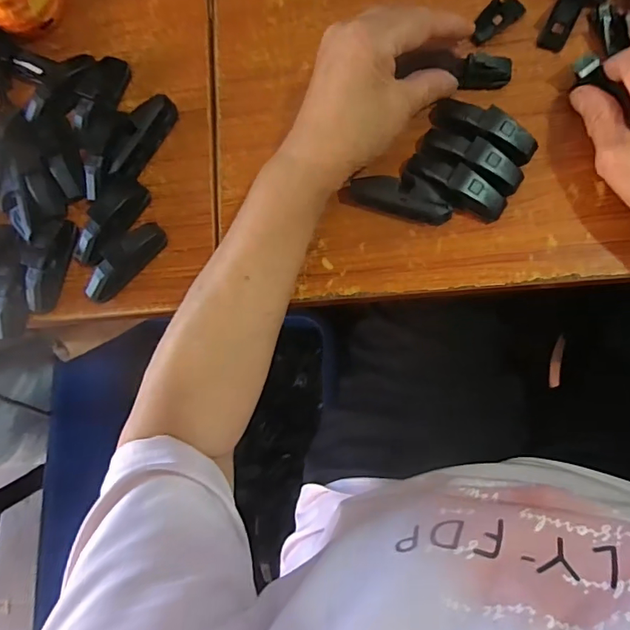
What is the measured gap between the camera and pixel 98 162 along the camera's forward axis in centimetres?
37.8

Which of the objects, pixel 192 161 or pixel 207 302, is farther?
pixel 192 161

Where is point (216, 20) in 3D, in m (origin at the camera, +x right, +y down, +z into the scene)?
(-0.079, -0.241, 0.392)

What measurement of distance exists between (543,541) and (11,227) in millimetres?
437

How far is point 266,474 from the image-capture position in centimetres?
78.2

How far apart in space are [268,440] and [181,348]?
50.9cm

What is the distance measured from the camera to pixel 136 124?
1.240 ft

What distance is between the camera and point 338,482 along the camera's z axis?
1.362 feet

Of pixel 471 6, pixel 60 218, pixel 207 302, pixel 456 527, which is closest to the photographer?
pixel 456 527

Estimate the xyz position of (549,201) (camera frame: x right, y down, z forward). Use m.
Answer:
(0.165, -0.080, 0.322)

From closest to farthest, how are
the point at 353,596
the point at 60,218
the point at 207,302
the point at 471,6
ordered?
the point at 353,596, the point at 207,302, the point at 471,6, the point at 60,218

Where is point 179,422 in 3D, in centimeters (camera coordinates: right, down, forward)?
(-8.4, 6.7, 30.9)

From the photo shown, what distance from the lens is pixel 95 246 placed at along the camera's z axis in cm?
37.8

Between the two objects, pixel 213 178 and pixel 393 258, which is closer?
pixel 393 258

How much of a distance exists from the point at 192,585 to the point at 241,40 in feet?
1.243

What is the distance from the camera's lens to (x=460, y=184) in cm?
31.3

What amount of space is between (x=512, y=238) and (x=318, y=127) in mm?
153

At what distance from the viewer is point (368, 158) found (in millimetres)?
309

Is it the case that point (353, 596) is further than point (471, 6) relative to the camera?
No

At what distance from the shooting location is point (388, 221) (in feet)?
1.127

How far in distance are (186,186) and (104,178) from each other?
0.202 ft

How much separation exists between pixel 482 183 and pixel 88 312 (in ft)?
1.028

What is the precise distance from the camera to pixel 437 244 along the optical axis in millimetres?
335
